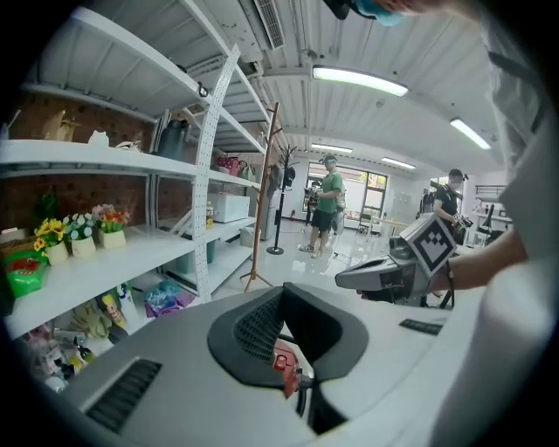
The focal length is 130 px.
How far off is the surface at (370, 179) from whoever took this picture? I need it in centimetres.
458.4 centimetres
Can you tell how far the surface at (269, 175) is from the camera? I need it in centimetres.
101.1 centimetres
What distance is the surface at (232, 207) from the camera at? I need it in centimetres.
119.5 centimetres
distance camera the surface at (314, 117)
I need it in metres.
2.549 metres
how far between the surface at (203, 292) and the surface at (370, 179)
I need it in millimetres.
6026 millimetres
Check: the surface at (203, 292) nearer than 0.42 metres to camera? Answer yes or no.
no
